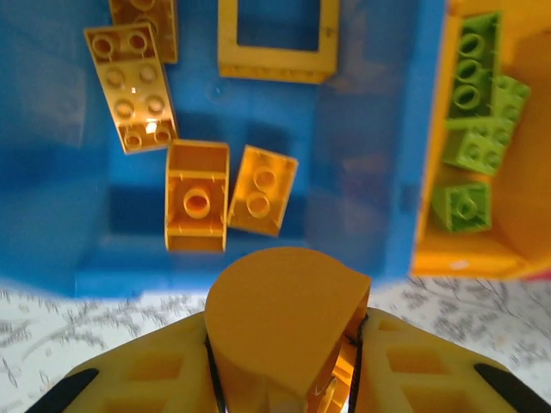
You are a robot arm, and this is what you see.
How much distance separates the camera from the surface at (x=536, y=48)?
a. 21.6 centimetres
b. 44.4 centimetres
a.
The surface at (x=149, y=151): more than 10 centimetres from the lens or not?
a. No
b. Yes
b.
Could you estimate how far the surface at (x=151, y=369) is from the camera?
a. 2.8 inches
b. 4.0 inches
a.
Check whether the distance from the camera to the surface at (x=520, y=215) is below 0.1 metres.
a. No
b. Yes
a.
